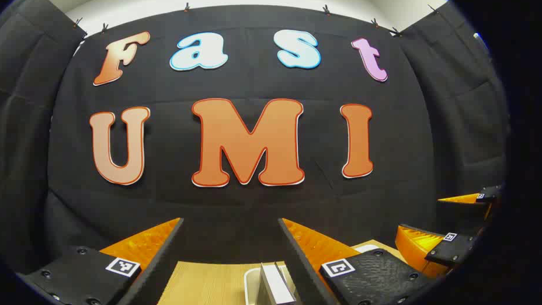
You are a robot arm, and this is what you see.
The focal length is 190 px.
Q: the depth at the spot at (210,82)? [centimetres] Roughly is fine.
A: ~59 cm
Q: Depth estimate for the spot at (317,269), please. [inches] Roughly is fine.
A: ~3 in
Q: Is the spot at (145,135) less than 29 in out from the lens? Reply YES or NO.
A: YES
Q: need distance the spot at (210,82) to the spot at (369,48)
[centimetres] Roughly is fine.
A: ~83 cm
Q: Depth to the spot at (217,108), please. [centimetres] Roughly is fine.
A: ~58 cm
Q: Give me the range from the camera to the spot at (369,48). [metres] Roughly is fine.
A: ~0.73 m
